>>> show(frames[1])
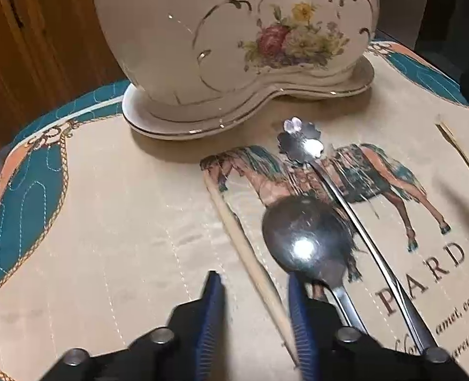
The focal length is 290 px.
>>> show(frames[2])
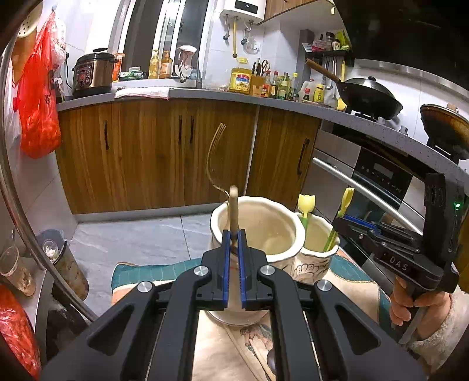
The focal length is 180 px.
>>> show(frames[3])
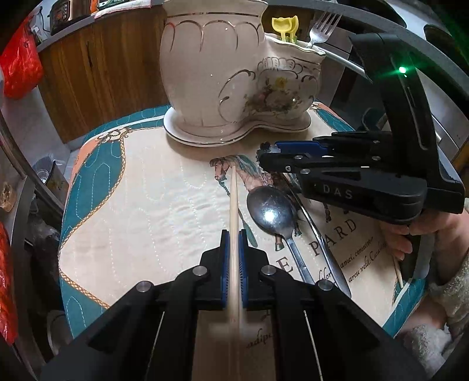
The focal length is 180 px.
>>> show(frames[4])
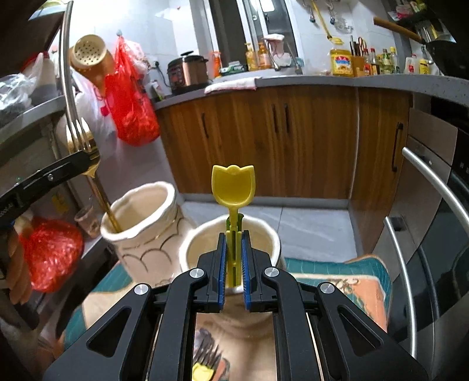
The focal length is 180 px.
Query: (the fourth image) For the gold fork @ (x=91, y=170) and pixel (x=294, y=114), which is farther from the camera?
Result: I'd go with pixel (x=294, y=114).
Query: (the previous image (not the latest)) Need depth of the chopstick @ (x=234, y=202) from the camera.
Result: It's 14.8 cm away.
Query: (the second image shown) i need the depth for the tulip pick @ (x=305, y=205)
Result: Close to 22.5 cm.
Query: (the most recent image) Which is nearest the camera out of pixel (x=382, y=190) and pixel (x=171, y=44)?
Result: It looks like pixel (x=382, y=190) is nearer.
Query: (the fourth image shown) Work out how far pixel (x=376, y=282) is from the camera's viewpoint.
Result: The camera is 17.0 cm from pixel (x=376, y=282).
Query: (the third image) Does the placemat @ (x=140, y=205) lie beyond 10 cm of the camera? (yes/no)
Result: Yes.
